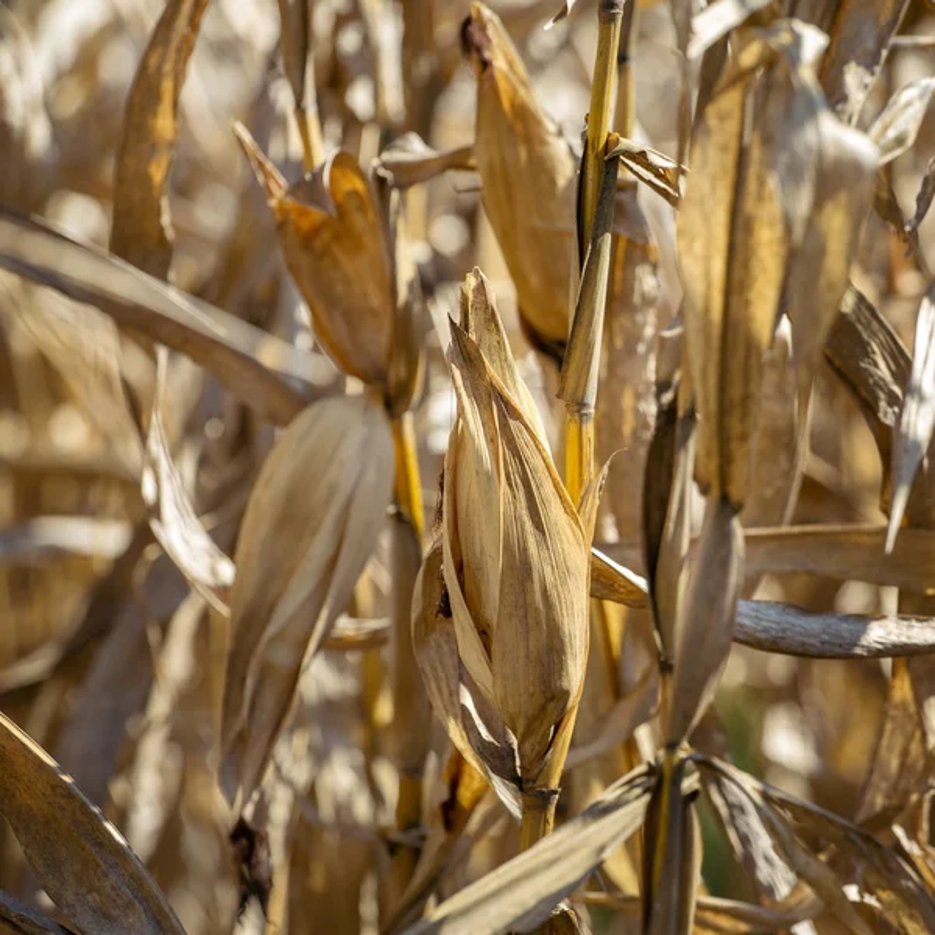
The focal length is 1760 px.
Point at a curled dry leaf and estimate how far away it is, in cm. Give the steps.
Pixel: (731, 278)
Opposite edges: (722, 496), (750, 47)
Span in the image = √((750 − 722)² + (496 − 47)²) = 450 px
Actual span ≈ 21.1 cm
Depth = focal length × actual span / span in the image = 1760 × 21.1 / 450 = 82.5 cm
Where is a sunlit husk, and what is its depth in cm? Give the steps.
Pixel: (508, 549)
Opposite edges: (471, 282), (536, 773)
Span in the image = √((536 − 471)² + (773 − 282)²) = 495 px
Actual span ≈ 25.1 cm
Depth = focal length × actual span / span in the image = 1760 × 25.1 / 495 = 89.2 cm
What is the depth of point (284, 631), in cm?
108.6
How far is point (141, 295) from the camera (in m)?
1.16
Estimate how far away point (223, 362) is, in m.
1.21
